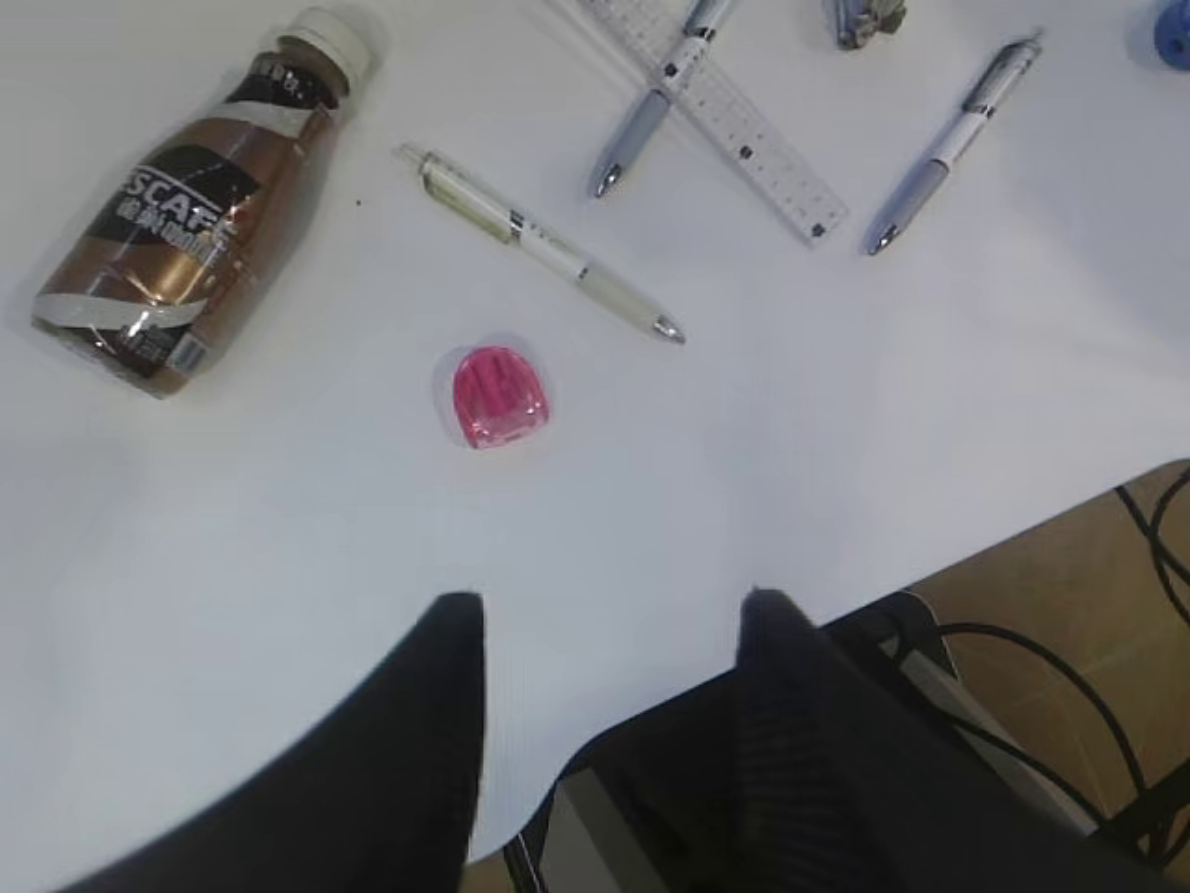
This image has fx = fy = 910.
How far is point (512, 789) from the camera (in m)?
0.385
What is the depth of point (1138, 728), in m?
1.402
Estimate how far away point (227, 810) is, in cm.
7.3
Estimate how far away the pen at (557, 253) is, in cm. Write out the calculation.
Real size ≈ 15.0 cm
Opposite edges: (401, 153), (686, 336)
Apparent size = √((686 - 401)² + (336 - 153)²) = 339 px
Depth = focal length · real size / apparent size = 910 · 15.0 / 339 = 40.3 cm
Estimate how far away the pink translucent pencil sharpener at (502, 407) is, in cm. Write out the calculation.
Real size ≈ 4.1 cm
Opposite edges: (482, 348), (513, 440)
Apparent size = √((513 - 482)² + (440 - 348)²) = 97 px
Depth = focal length · real size / apparent size = 910 · 4.1 / 97 = 38.5 cm
